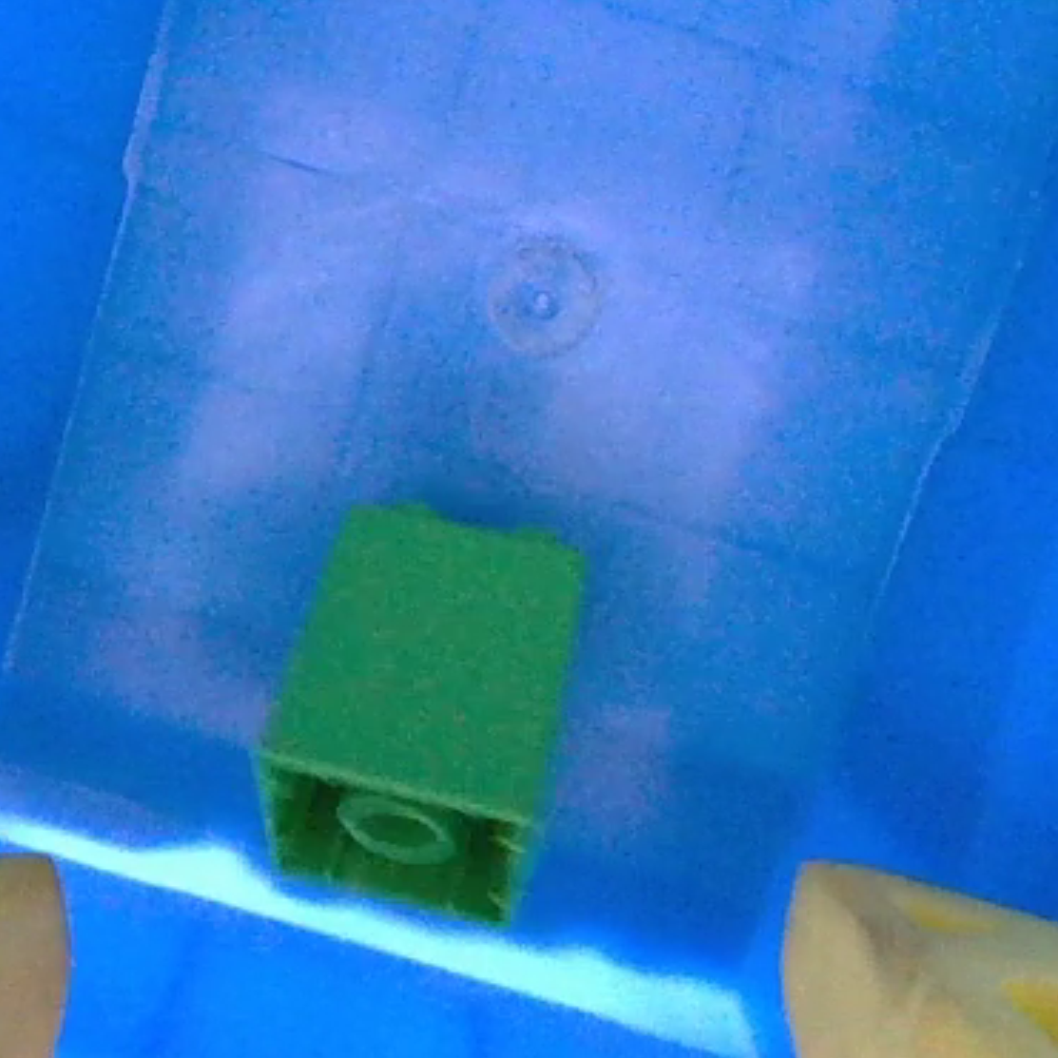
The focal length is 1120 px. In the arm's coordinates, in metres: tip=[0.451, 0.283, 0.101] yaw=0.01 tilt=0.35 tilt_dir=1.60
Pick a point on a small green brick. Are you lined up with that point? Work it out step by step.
Small green brick: pixel (429, 711)
Going straight down, the gripper lands at: (430, 779)
Error right in the picture: about 0.000 m
Error up in the picture: about 0.005 m
Picture right, in the arm's axes = (cos(yaw), sin(yaw)) = (cos(0.01), sin(0.01)) = (1.000, 0.010)
Picture up, in the arm's axes = (-sin(yaw), cos(yaw)) = (-0.010, 1.000)
Move = error right * picture right + error up * picture up = 0.000 * (1.000, 0.010) + 0.005 * (-0.010, 1.000) = (0.000, 0.005) m
New position = tip + move = (0.451, 0.283) + (0.000, 0.005) = (0.451, 0.288) m
Length of the move = sqrt(0.000^2 + 0.005^2) = 0.005 m
Lined up (within 0.02 m)? 0.005 < 0.02, so yes
